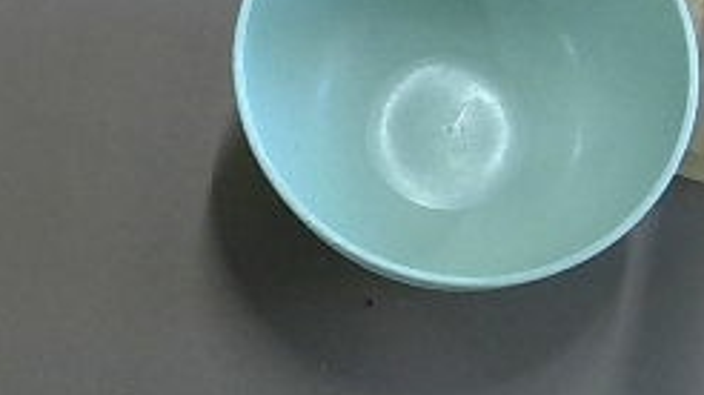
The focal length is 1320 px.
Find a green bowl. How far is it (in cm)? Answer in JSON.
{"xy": [467, 61], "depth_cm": 42.9}
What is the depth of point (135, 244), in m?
0.423
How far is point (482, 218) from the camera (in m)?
0.417
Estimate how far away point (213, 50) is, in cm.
43.8
